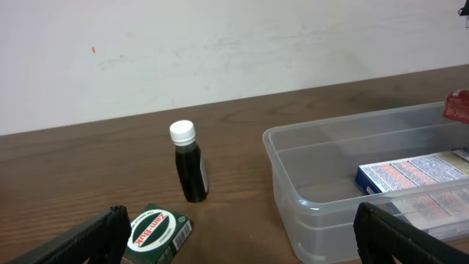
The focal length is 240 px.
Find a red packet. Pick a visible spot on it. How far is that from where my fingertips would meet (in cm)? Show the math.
Where the fingertips would meet: pixel (233, 217), depth ≈ 9.5 cm
Red packet: pixel (456, 107), depth ≈ 27.3 cm
Ahead = object depth - fingertip depth = 27.3 - 9.5 = 17.8 cm
Right of the fingertips ≈ 25.7 cm
Down from the fingertips ≈ -6.3 cm
Total distance = sqrt(ahead^2 + right^2 + down^2) = sqrt(17.8^2 + 25.7^2 + (-6.3)^2) = 31.9 cm
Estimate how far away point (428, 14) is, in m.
0.593
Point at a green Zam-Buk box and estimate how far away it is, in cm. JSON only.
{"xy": [162, 228], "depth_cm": 27.9}
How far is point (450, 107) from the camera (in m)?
0.280
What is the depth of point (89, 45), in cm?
51.4
